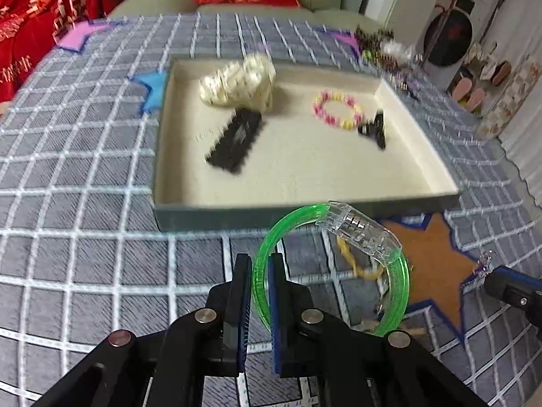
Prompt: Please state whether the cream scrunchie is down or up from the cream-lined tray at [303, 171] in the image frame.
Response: up

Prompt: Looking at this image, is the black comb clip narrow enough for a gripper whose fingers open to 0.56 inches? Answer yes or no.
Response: no

